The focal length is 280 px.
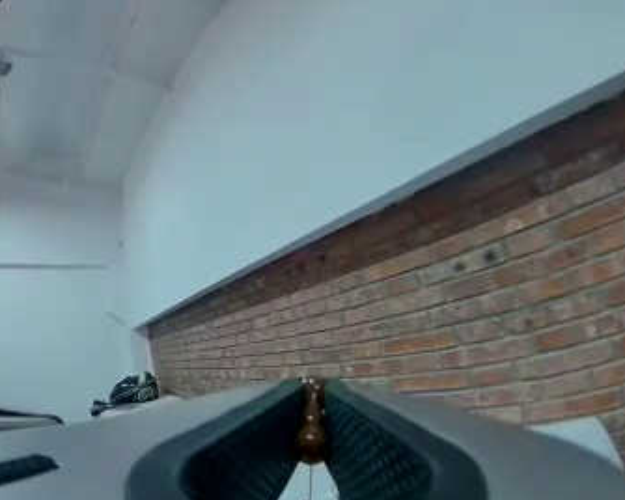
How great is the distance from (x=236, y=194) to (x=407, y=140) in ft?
2.47

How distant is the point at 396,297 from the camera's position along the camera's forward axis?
0.80 m

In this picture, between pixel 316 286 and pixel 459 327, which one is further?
pixel 316 286

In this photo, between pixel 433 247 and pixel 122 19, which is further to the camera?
pixel 122 19

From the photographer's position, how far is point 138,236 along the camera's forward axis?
2287 millimetres

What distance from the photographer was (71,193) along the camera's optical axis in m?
2.64

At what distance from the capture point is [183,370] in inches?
76.13

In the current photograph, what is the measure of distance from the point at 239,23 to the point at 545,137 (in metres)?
1.48

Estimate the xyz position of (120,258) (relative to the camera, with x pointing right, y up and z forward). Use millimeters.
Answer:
(-2172, -100, 2831)

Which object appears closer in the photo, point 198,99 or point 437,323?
point 437,323

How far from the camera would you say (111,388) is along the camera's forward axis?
2.32 m

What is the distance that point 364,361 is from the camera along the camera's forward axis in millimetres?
872

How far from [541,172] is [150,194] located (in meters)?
2.42

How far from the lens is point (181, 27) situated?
1.46 metres

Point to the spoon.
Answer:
(310, 431)

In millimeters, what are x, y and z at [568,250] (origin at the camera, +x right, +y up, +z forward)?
(569, -4, 502)

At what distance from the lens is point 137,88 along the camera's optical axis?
1831mm

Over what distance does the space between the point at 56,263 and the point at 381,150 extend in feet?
10.88
